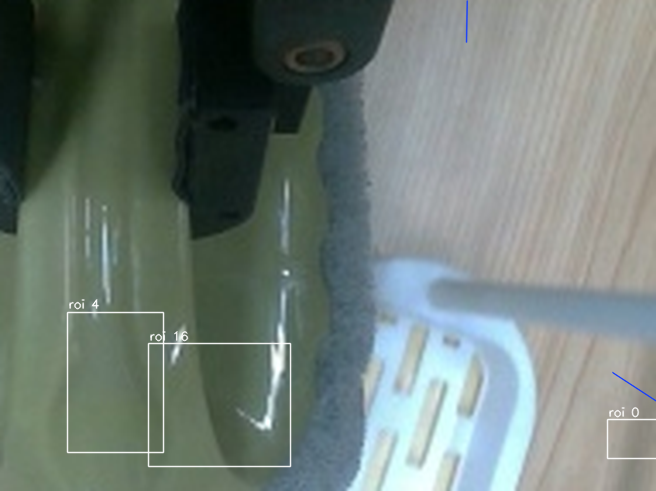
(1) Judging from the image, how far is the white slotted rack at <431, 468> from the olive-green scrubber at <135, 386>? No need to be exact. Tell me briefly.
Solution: About 0.12 m apart.
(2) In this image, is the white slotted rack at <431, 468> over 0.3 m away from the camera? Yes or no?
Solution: no
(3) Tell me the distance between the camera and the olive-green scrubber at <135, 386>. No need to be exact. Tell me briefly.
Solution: Roughly 0.09 m.
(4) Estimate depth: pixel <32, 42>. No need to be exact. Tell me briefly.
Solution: Depth: 0.09 m.
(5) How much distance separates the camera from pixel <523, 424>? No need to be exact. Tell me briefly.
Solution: Depth: 0.19 m.
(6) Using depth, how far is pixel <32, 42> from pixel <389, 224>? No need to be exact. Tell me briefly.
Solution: Just about 0.13 m.
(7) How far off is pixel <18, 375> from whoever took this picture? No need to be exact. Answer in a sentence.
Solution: It's roughly 0.09 m from the lens.
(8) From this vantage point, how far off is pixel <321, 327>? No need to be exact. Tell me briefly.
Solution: Roughly 0.12 m from the viewpoint.
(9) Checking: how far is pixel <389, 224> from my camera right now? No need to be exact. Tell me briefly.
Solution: Maybe 0.21 m.
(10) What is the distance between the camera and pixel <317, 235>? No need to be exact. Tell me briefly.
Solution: About 0.12 m from the camera.
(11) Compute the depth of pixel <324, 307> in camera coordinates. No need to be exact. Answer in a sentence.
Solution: It's 0.12 m away.
